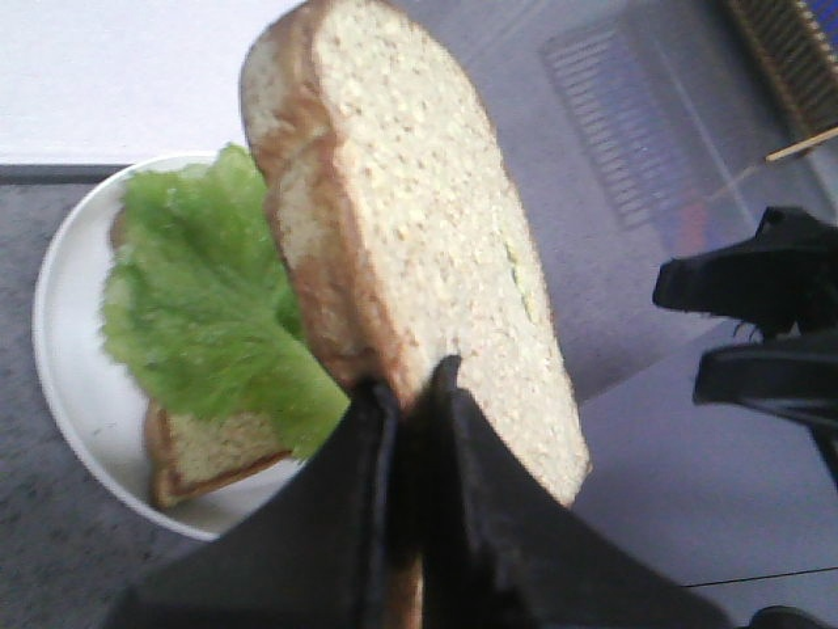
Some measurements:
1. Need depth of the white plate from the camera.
Approx. 25.5 centimetres
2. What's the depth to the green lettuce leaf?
Approx. 27.3 centimetres
